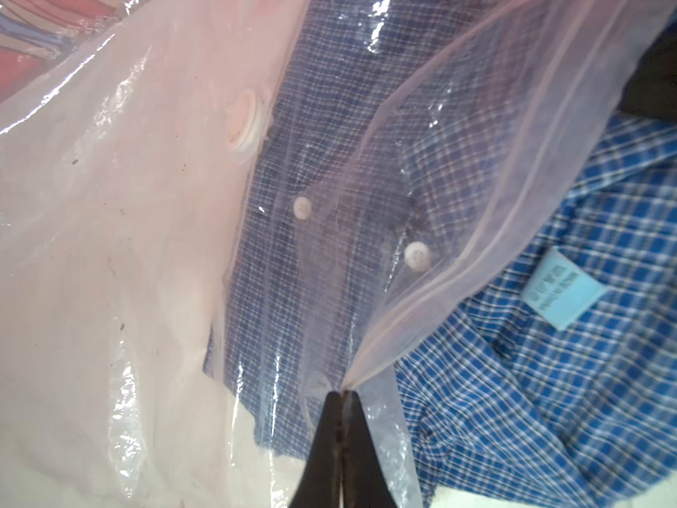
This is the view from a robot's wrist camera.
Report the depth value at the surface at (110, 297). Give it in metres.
Its depth is about 0.259 metres.
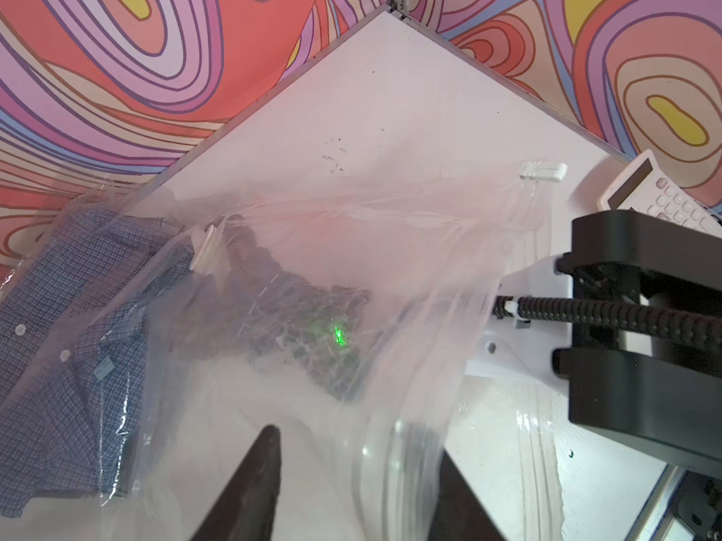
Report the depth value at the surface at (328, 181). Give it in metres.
Its depth is about 0.523 metres.
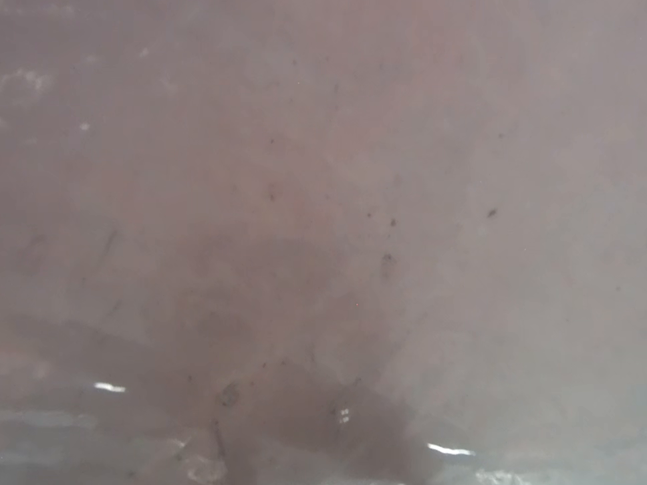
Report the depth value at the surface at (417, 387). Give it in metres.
Its depth is about 0.099 metres.
